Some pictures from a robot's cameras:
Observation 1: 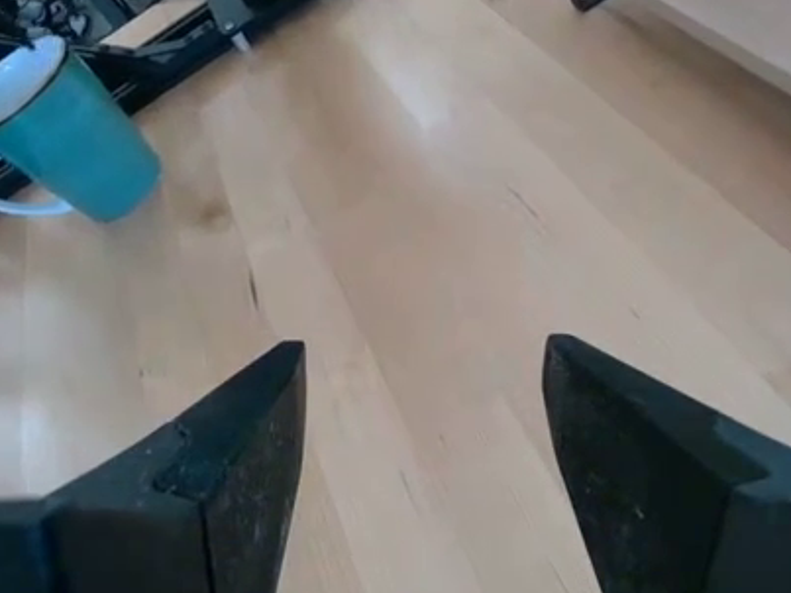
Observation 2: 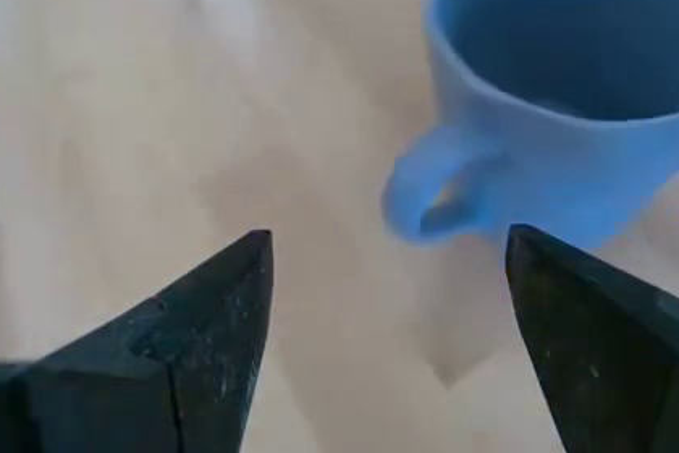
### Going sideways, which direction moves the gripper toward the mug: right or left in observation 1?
Left

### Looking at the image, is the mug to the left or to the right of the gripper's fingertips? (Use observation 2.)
Right

